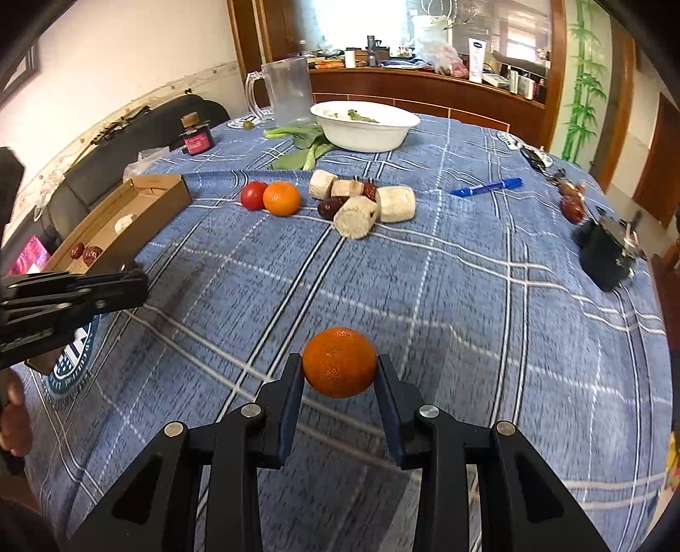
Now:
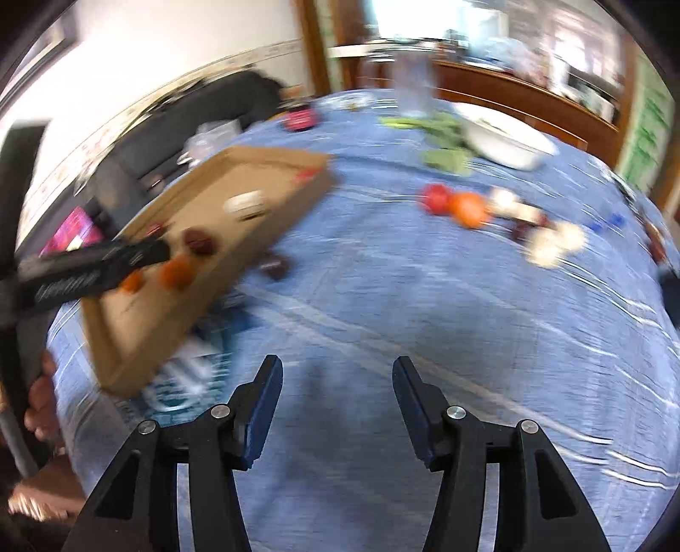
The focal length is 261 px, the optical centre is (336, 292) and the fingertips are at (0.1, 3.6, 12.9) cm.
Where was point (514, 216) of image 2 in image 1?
[330, 195]
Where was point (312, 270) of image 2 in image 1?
[147, 270]
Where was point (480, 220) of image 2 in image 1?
[288, 206]
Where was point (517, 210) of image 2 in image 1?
[334, 188]
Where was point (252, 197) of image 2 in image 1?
[129, 218]
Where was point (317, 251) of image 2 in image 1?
[157, 254]
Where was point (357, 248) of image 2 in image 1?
[180, 248]
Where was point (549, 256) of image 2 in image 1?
[356, 225]
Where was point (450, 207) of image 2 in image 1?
[261, 200]
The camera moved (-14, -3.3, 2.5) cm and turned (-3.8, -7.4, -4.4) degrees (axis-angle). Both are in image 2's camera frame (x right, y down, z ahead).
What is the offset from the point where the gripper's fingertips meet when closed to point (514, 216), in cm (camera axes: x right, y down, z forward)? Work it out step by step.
Same point in image 1: (330, 195)
Lens distortion: too large to triangulate
Depth ≈ 20.2 cm
Right of the camera ≈ 17.2 cm
Down from the camera ≈ -7.4 cm
Offset = (right, down, depth) − fingertips = (17.2, -7.4, 20.2) − (0.1, 3.6, 12.9) = (17.1, -11.0, 7.3) cm
Between the fingers? no
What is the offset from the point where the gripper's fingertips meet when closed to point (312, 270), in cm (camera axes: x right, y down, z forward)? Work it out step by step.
Same point in image 1: (147, 270)
Lens distortion: too large to triangulate
Depth ≈ 20.8 cm
Right of the camera = (x − centre x) × depth ÷ focal length = (312 − 336) × 20.8 ÷ 261 = -1.9 cm
Down from the camera = (y − centre y) × depth ÷ focal length = (270 − 292) × 20.8 ÷ 261 = -1.8 cm
Offset = (right, down, depth) − fingertips = (-1.9, -1.8, 20.8) − (0.1, 3.6, 12.9) = (-2.0, -5.4, 7.9) cm
Between the fingers? no
